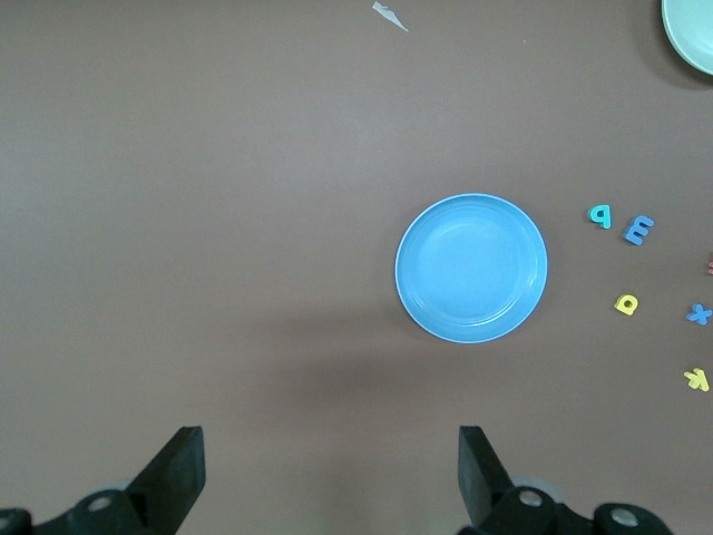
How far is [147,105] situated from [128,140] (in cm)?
5.3

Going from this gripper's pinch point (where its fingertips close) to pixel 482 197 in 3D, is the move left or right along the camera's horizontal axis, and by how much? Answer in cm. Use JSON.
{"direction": "right", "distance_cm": 16.7}

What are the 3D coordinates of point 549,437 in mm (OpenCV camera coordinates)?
(272, 236, 614)

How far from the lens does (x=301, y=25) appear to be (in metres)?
0.542

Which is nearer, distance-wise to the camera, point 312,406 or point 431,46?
point 431,46

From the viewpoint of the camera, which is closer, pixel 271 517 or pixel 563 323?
pixel 563 323

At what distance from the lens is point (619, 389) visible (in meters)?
0.602

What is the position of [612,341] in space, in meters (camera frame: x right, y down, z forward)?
(0.349, 0.096, 0.593)

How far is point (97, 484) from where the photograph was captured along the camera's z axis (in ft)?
2.077

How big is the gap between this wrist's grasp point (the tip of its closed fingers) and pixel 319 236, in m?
0.433

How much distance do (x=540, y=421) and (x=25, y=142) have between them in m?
0.803

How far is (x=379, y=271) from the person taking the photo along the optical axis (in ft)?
1.920

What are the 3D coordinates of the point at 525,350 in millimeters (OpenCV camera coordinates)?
(229, 108, 597)

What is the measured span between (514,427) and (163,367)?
506mm

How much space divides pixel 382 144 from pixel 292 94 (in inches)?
5.22

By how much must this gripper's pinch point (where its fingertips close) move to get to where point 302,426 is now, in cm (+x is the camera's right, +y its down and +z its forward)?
(-7.2, 15.9, 45.5)

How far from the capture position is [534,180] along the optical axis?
0.564 metres

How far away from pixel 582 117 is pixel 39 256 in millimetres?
751

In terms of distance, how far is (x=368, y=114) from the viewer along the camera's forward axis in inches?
21.89

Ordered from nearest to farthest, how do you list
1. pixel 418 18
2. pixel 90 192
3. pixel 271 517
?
pixel 418 18 < pixel 90 192 < pixel 271 517

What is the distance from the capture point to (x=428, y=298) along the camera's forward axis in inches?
22.90

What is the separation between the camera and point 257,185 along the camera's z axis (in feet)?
1.877

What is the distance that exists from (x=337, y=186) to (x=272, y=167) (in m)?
0.089

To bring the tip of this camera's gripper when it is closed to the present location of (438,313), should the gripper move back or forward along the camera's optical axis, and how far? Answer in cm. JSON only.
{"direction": "forward", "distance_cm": 41.9}

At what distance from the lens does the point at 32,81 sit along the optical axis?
558mm

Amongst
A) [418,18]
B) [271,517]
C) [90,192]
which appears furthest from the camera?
[271,517]
